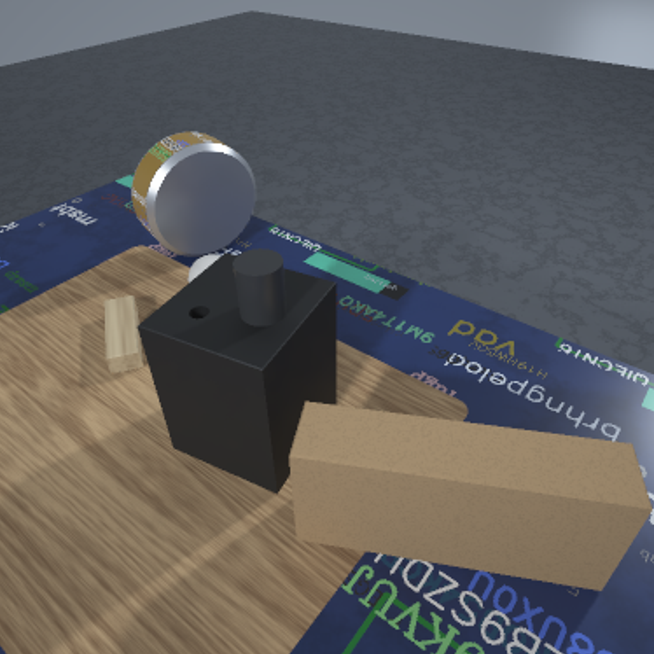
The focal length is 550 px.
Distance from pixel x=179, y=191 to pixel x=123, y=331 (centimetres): 10.6 cm
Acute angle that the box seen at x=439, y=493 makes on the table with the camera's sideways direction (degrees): 11 degrees
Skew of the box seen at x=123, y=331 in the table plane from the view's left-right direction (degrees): 72 degrees
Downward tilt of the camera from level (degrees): 40 degrees
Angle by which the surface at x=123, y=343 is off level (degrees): 1 degree
